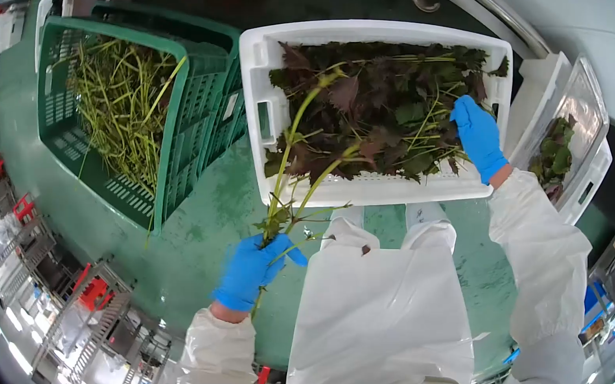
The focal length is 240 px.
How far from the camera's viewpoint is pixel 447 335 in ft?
1.19

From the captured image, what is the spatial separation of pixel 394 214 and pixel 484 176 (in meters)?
0.74

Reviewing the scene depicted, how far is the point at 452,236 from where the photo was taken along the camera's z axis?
2.097 ft

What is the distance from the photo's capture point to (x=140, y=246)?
142.9 cm

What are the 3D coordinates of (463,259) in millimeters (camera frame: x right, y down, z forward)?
(894, 410, 1149)

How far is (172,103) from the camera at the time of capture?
12.20 inches

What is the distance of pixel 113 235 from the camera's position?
1491 mm

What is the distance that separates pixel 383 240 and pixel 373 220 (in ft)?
0.47

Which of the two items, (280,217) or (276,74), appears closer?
(280,217)

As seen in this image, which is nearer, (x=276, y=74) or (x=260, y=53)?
(x=260, y=53)

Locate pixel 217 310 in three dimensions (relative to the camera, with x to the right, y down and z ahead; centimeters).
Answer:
(-12.7, 17.1, 29.9)

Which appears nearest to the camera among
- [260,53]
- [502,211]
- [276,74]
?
[502,211]

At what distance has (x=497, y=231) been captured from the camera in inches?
11.20

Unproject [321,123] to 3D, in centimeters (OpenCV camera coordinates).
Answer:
(3.4, -16.3, 56.3)

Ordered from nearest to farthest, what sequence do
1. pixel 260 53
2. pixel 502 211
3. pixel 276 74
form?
pixel 502 211 → pixel 260 53 → pixel 276 74

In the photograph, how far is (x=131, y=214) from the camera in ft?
1.52

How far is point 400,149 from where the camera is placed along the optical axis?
0.56 metres

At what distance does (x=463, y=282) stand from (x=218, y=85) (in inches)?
64.13

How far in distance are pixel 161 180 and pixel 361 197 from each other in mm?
422

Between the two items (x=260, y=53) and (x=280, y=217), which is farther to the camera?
(x=260, y=53)

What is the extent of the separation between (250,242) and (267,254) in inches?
1.18

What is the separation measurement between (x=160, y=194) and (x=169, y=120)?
0.487ft

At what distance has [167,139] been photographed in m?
0.34
